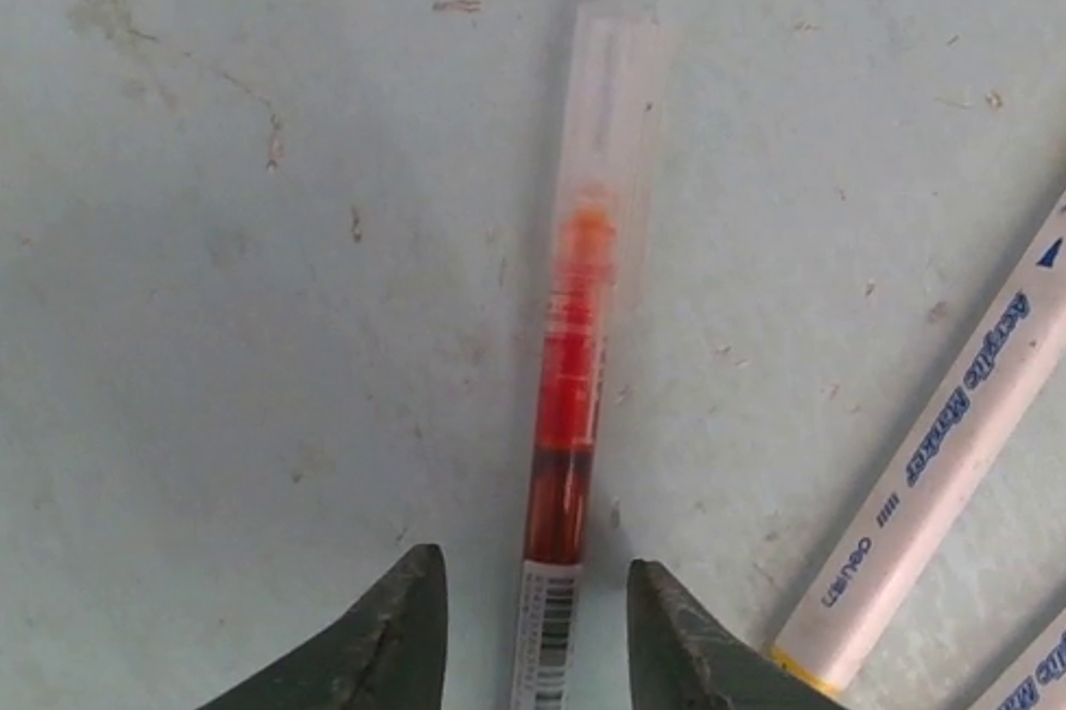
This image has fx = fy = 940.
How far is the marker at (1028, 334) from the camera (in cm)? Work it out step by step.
True size ≈ 1.3 cm
Edge pixels: (987, 308), (1061, 356)
Size in pixels = √((1061 - 987)² + (356 - 308)²) = 88 px
Depth = focal length × true size / size in pixels = 940 × 1.3 / 88 = 13.9 cm
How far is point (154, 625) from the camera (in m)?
0.16
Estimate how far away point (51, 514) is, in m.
0.16
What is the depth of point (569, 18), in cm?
14.6
